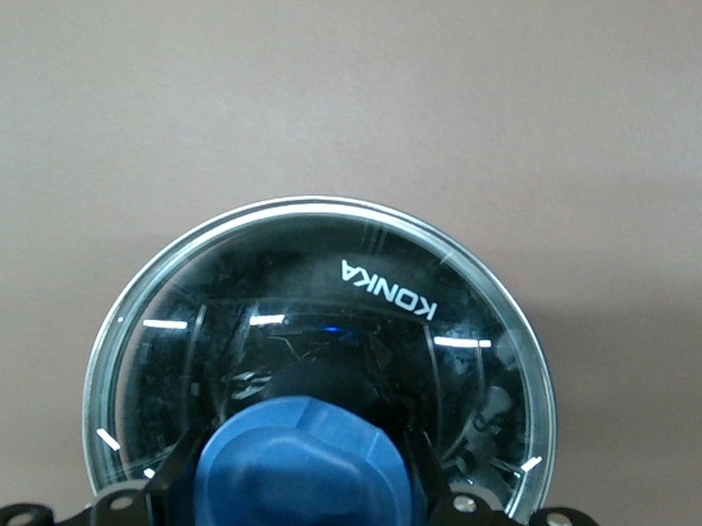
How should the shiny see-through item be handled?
Grip it gently and avoid knocking it, as it looks like glass and could crack.
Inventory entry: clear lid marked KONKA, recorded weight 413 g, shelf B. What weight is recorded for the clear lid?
413 g
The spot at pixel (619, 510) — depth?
approximately 27.7 cm
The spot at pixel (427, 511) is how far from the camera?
approximately 12.3 cm
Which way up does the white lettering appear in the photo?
Upside down
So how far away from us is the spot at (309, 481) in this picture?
approximately 12.3 cm
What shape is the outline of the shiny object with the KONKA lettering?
Round
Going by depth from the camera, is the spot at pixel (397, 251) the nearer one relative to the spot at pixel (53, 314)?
yes
